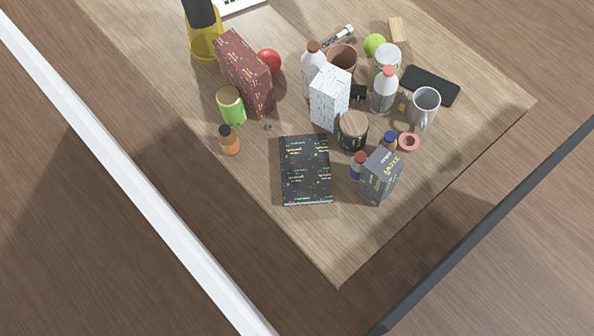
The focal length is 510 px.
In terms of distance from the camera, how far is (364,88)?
140.1 cm

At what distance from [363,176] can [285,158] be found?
0.765 feet

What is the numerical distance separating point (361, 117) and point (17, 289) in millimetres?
1542

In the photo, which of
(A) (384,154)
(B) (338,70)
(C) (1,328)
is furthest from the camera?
(C) (1,328)

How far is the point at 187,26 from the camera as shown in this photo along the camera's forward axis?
140.5 centimetres

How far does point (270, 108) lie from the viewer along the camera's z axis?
140.4 cm

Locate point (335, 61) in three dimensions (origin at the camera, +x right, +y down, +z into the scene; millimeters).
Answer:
(109, -300, 1432)

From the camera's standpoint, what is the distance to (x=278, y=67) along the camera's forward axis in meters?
1.43

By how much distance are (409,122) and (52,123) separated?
5.298 ft

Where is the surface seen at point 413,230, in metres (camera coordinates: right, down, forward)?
(0.454, 0.243, 1.985)

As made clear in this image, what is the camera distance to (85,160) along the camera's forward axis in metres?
2.16

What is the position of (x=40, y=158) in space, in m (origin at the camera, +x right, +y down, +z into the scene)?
(-1.099, -0.043, 2.171)

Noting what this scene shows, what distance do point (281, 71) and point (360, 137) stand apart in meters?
0.34

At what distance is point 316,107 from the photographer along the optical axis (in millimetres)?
1312

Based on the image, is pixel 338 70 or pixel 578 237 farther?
pixel 578 237

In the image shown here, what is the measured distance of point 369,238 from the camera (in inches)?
50.43

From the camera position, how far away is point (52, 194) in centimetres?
210.7

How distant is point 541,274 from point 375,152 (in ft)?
3.68

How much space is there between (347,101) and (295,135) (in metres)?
0.17

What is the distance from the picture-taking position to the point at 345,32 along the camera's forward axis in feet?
4.87

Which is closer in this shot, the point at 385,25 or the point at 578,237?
the point at 385,25

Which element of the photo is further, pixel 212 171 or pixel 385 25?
pixel 212 171

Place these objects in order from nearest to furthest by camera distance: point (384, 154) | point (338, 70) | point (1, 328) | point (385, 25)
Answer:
point (384, 154)
point (338, 70)
point (385, 25)
point (1, 328)
